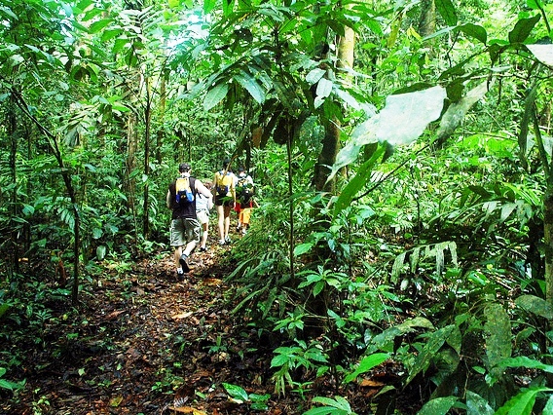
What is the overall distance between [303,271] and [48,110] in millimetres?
4849

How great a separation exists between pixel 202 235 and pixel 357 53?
16.2 feet

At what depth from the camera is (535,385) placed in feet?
4.49

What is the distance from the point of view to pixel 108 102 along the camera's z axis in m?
4.11

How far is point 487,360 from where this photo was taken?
141cm

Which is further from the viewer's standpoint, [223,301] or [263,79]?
[223,301]

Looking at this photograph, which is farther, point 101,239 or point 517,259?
point 101,239

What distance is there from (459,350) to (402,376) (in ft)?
4.15

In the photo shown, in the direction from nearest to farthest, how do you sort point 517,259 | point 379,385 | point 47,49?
point 517,259 → point 379,385 → point 47,49

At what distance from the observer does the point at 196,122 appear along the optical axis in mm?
11015

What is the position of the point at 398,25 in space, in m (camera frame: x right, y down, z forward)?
(0.75, -1.12, 2.47)

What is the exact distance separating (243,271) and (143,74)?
3517 millimetres

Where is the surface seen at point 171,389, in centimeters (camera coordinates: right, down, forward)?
(-85, 147, 319)

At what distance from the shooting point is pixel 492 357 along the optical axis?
4.21 ft

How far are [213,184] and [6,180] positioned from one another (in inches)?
156

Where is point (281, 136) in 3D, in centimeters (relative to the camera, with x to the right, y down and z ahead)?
(4, -53, 301)

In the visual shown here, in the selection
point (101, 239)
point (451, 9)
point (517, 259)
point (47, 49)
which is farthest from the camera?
point (101, 239)

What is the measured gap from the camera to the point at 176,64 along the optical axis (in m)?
2.79

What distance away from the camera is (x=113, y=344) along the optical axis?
4026 mm

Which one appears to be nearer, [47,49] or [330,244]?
[330,244]

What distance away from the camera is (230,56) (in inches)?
102

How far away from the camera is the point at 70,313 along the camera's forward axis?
456 centimetres

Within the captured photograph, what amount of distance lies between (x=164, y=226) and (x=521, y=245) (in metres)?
6.79
